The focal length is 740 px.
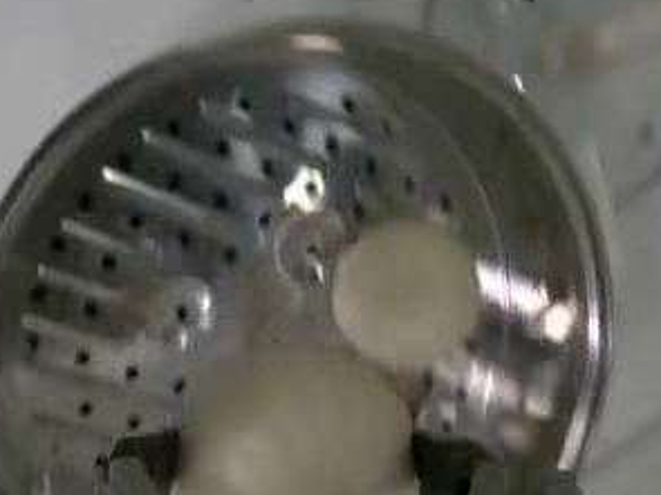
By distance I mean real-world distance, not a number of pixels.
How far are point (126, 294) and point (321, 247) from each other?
99mm

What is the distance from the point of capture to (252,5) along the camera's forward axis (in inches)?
19.20

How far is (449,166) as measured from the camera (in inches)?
15.56

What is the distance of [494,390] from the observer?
414 millimetres

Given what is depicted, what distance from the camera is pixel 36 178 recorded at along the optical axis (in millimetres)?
283

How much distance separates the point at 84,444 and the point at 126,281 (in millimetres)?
81

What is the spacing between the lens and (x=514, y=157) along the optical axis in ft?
1.179

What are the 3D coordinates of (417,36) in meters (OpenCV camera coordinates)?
(0.034, -0.084, 0.301)

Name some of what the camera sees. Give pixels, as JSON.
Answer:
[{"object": "held baozi", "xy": [299, 435]}]

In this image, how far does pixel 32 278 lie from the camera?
1.029ft

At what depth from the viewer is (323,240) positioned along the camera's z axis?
1.215ft

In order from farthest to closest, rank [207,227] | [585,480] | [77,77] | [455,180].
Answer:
[585,480] → [77,77] → [455,180] → [207,227]

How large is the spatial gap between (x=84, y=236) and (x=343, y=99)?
5.60 inches

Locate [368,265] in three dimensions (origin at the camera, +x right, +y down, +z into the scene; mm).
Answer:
(17, 9, 356)

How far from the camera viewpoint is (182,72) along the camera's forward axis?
26.8 centimetres

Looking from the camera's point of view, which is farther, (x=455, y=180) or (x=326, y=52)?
(x=455, y=180)

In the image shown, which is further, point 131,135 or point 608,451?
point 608,451

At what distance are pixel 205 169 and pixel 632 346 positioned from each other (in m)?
0.481
